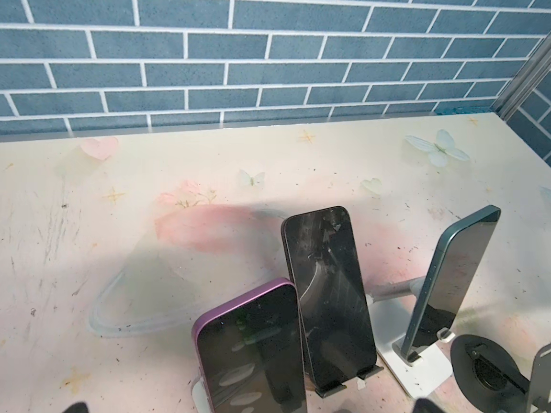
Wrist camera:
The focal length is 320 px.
Are the camera and the point at x=440, y=21 separated by more than 40 inches? Yes or no?
Answer:
No.
What depth would a depth sensor at the camera report for the point at x=164, y=217? (Unit: inches)
Answer:
It's about 16 inches away.
For this image, determine the depth of the point at x=153, y=61. (Unit: inches)
Answer:
The camera is 19 inches from the point at x=153, y=61.
Is it the point at x=509, y=269 or the point at x=302, y=291 that's closer to the camera?
Answer:
the point at x=302, y=291
closer one? the point at x=22, y=98 / the point at x=374, y=360
Answer:
That's the point at x=374, y=360.
